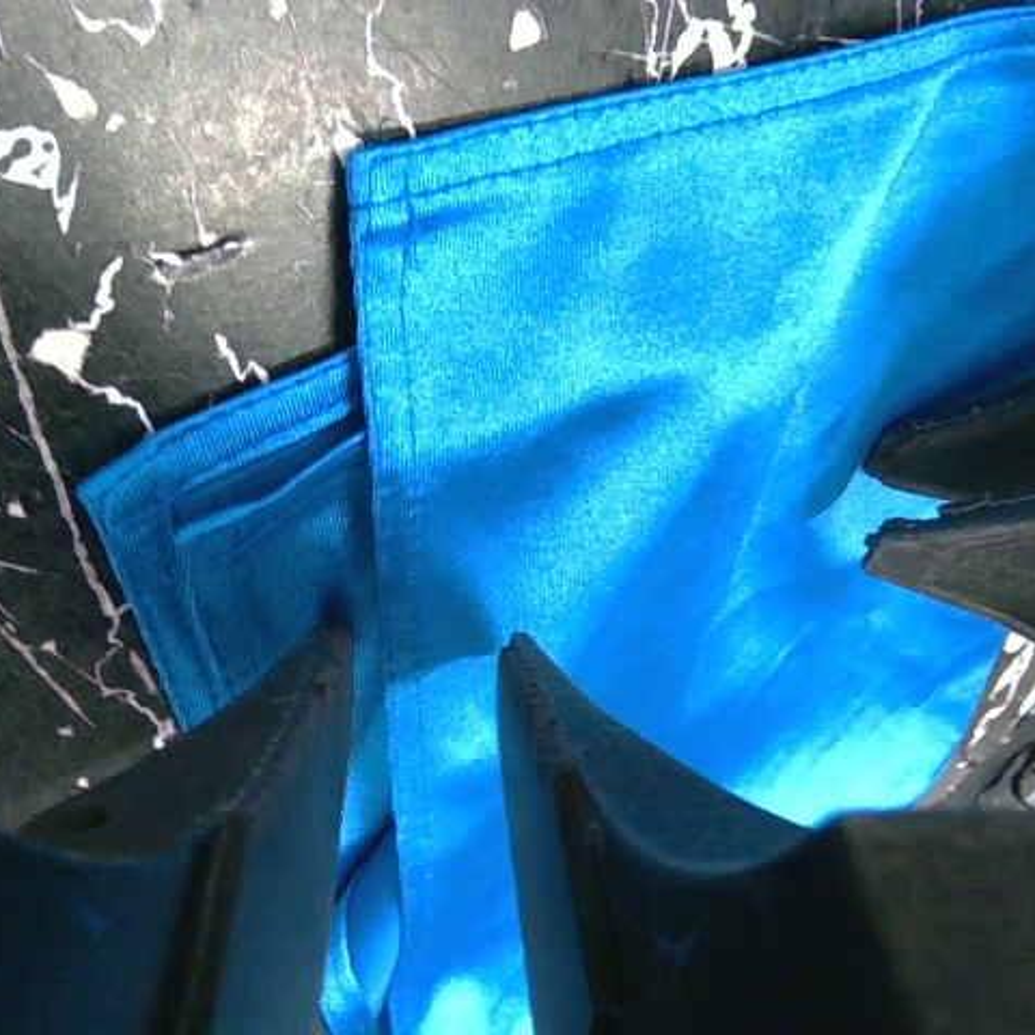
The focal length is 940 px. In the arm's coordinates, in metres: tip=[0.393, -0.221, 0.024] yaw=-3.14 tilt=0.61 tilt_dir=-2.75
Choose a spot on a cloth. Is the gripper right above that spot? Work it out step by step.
Cloth: pixel (695, 270)
Going straight down, the gripper lands at: (411, 629)
Offset right in the picture ~ 0.052 m
Offset up in the picture ~ 0.050 m
Picture right, in the arm's axes = (cos(yaw), sin(yaw)) = (cos(-3.14), sin(-3.14)) = (-1.000, -0.002)
Picture up, in the arm's axes = (-sin(yaw), cos(yaw)) = (0.002, -1.000)
Move = offset right * picture right + offset up * picture up = 0.052 * (-1.000, -0.002) + 0.050 * (0.002, -1.000) = (-0.052, -0.050) m
Target = tip + move = (0.393, -0.221) + (-0.052, -0.050) = (0.341, -0.271) m
Length of the move = sqrt((-0.052)**2 + (-0.050)**2) = 0.072 m
Lined up (within 0.02 m)? 0.072 >= 0.02, so no
